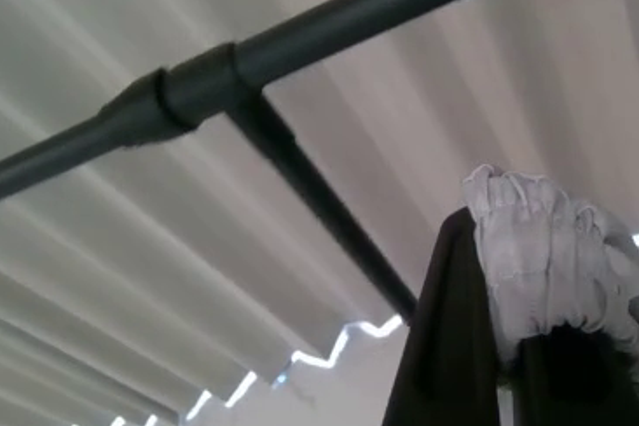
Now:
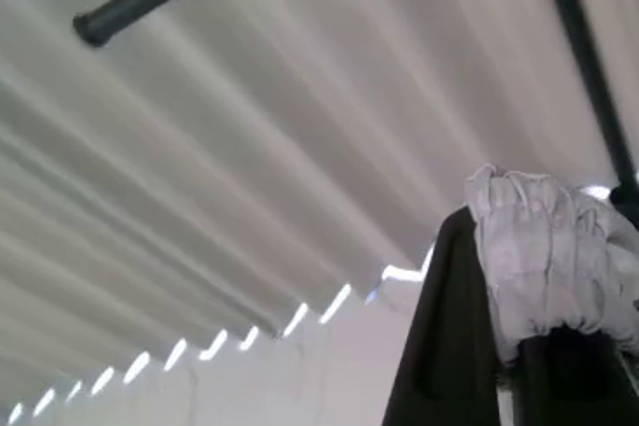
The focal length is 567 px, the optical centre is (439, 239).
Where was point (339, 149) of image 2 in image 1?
[234, 245]
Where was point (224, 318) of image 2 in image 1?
[120, 407]
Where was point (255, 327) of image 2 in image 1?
[154, 414]
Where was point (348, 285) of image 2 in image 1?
[253, 373]
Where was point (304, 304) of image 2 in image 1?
[207, 392]
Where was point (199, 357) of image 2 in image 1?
out of view
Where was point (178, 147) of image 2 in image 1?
[55, 246]
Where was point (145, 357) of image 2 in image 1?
out of view
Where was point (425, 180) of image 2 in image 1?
[327, 273]
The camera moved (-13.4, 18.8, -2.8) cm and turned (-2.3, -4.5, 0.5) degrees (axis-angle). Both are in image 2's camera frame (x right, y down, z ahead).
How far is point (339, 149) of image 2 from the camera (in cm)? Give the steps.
Same point in image 1: (234, 245)
Lens distortion: small
Without the rotation = (234, 245) rotated by (2.3, 4.5, -0.5) degrees = (283, 224)
Shift in y = 224 - 149 = 75 px
Pixels from centre = 224 - 239 = -15 px
Depth = (focal length × move down - pixels from centre × move ahead) / shift = (567 × 18.8 - (-15) × (-2.8)) / 75 = (10659.6 - 42) / 75 = 10617.6 / 75 = 141.6 cm
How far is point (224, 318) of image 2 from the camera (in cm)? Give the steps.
Same point in image 1: (120, 407)
Lens distortion: small
Without the rotation = (120, 407) rotated by (2.3, 4.5, -0.5) degrees = (181, 379)
Shift in y = 379 - 318 = 61 px
Pixels from centre = 379 - 239 = 140 px
Depth = (focal length × move down - pixels from centre × move ahead) / shift = (567 × 18.8 - 140 × (-2.8)) / 61 = (10659.6 - (-392)) / 61 = 11051.6 / 61 = 181.2 cm
